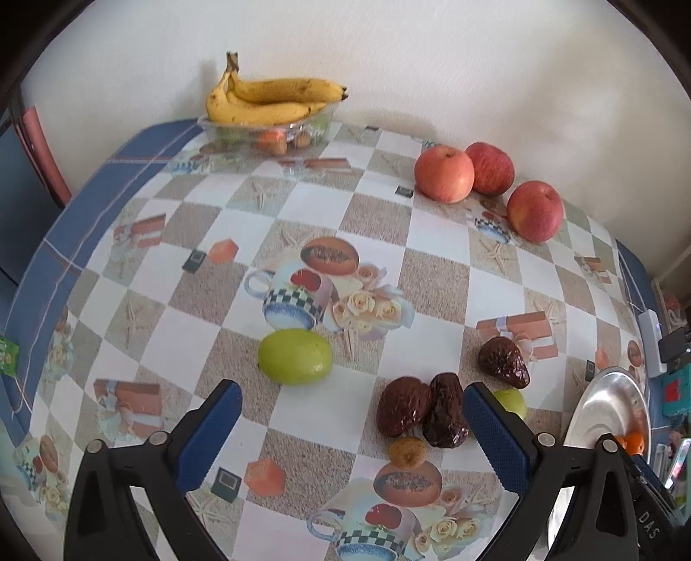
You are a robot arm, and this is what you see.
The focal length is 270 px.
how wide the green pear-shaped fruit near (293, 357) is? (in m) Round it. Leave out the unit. 0.05
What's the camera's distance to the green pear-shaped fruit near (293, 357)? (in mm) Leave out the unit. 165
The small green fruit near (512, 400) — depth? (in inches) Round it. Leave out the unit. 6
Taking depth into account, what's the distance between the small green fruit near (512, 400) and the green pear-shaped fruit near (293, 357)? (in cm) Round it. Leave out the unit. 16
